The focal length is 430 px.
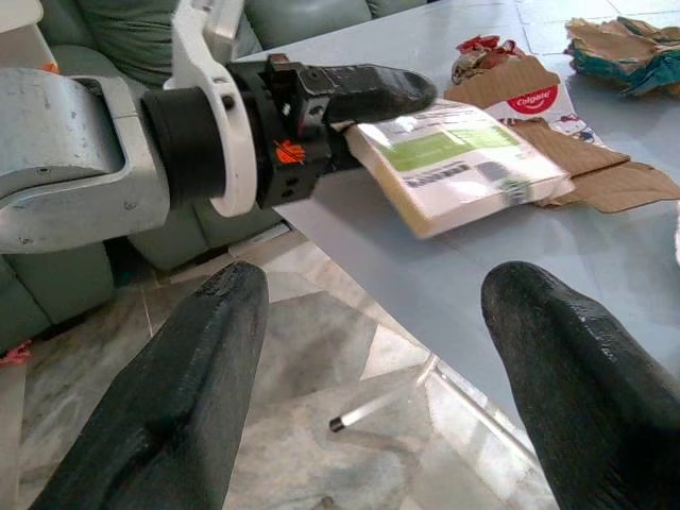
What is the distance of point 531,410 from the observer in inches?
3.18

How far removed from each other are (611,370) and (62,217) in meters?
0.151

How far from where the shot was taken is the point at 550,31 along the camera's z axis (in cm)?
47.4

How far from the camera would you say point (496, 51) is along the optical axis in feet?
1.128

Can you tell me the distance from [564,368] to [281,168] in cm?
12.8

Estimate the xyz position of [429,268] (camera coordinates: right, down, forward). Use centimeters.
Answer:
(4.5, 0.9, 21.6)

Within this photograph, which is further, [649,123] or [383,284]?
[649,123]

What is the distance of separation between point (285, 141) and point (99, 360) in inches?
40.72

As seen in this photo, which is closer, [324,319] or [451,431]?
[451,431]

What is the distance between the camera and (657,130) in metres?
0.297

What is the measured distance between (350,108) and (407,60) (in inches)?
12.11

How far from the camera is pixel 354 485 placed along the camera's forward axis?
0.822m

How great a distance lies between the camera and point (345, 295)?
1119 millimetres

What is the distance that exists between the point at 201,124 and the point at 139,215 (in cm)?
4.0

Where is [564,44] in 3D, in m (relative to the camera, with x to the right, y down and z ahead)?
(0.229, -0.211, 0.439)

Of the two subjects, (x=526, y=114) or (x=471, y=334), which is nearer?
(x=471, y=334)

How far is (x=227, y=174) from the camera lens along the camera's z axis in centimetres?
16.8

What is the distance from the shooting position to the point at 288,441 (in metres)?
0.881

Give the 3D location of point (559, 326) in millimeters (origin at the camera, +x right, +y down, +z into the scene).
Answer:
(36, 12, 71)

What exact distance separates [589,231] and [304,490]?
78.5 centimetres

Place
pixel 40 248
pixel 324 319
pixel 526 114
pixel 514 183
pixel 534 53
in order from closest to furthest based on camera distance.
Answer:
pixel 40 248 → pixel 514 183 → pixel 526 114 → pixel 534 53 → pixel 324 319

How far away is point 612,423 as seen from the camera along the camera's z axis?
0.190ft

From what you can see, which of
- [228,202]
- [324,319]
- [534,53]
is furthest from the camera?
[324,319]
